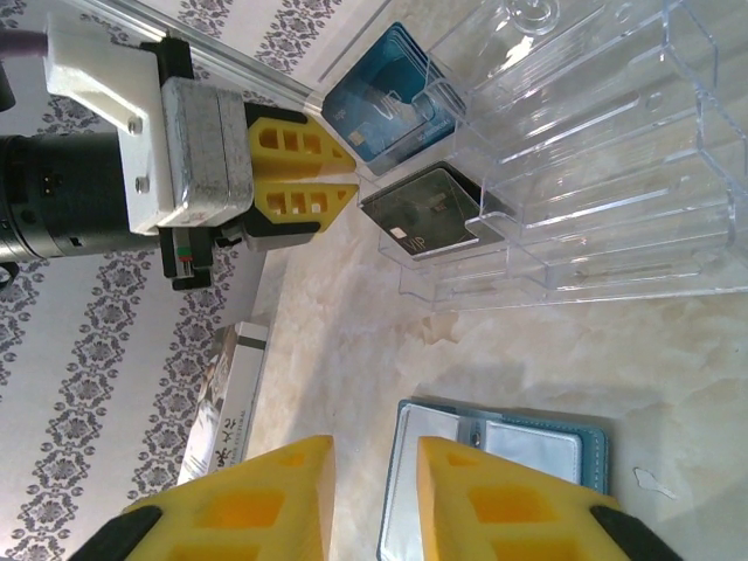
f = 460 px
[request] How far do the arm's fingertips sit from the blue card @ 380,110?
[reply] Around 20.8 cm, I'd say.
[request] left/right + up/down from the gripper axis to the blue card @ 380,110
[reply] Shift 0.4 cm to the right and 4.9 cm up.
